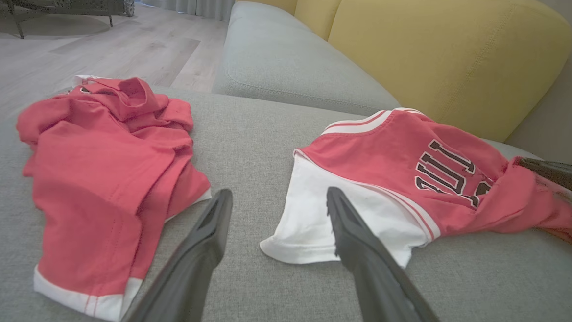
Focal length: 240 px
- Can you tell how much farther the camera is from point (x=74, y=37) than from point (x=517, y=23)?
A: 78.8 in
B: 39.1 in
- B
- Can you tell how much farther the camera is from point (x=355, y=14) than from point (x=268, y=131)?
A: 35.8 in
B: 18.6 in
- A
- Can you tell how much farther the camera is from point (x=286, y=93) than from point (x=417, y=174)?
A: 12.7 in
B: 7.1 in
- A
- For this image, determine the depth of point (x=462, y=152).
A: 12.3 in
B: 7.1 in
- A
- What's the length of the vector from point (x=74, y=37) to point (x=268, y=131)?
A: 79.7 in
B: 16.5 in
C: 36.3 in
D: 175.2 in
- A
